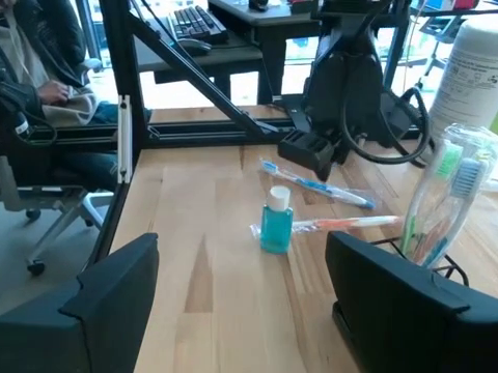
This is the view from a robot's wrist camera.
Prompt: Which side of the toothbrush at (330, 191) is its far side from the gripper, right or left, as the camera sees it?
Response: Right

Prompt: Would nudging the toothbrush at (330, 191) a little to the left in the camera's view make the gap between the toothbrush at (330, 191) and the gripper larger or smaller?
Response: Smaller

